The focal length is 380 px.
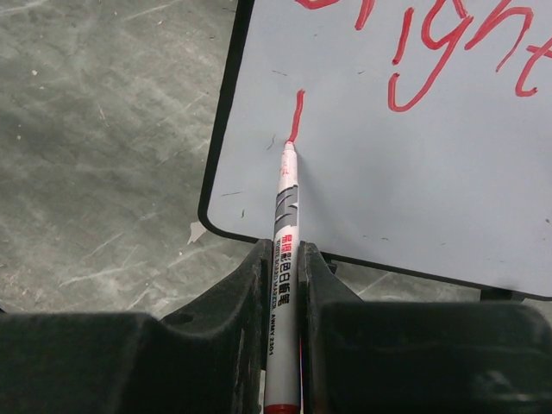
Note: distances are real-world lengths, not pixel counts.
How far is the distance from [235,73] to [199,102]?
12.0 cm

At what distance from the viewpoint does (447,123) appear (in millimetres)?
174

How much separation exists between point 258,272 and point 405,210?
0.434 feet

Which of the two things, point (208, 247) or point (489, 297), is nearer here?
point (208, 247)

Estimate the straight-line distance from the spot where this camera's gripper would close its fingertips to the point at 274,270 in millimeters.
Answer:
14

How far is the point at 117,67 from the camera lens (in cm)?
26.7

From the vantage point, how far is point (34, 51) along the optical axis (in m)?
0.257

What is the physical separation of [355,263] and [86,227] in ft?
0.596

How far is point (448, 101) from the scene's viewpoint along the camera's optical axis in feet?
0.542

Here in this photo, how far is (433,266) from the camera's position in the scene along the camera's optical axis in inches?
10.24

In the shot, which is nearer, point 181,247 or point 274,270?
point 274,270

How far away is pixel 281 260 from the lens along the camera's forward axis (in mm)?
139

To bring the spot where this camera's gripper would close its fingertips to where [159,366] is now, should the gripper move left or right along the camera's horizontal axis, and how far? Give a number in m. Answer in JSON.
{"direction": "left", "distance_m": 0.020}

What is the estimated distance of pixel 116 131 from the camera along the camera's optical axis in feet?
0.860

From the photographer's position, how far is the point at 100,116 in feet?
0.856

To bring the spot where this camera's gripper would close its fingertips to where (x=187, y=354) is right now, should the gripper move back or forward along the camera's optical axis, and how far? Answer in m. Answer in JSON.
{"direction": "back", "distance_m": 0.099}

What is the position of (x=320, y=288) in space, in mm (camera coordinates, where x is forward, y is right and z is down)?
(98, 12, 21)

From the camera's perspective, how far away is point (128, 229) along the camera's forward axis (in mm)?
257

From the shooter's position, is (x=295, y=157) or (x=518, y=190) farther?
(x=518, y=190)

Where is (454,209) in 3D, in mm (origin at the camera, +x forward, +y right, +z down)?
(215, 107, 1)

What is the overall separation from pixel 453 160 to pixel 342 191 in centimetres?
6.1

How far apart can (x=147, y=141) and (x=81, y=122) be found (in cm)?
4.3

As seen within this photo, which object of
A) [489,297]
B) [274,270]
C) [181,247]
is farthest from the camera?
[489,297]

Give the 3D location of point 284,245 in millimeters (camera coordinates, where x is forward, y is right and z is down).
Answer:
(144, 3, 15)

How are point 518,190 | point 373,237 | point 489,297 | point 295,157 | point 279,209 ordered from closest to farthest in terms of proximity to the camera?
1. point 279,209
2. point 295,157
3. point 518,190
4. point 373,237
5. point 489,297

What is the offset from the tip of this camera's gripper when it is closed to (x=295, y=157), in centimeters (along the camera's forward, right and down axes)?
(3.1, 0.4, -4.2)

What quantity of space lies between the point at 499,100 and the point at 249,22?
116 mm
